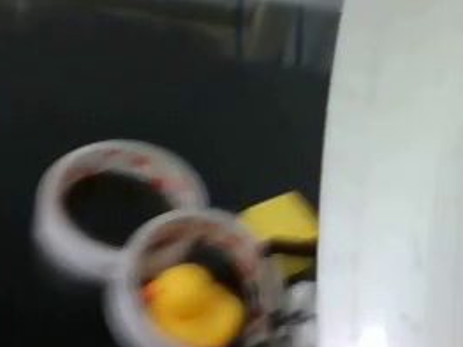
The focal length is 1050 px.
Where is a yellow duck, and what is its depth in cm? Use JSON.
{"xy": [198, 312], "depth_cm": 54.7}
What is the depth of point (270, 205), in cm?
61.0
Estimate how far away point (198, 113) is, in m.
0.66
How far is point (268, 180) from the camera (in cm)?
64.3
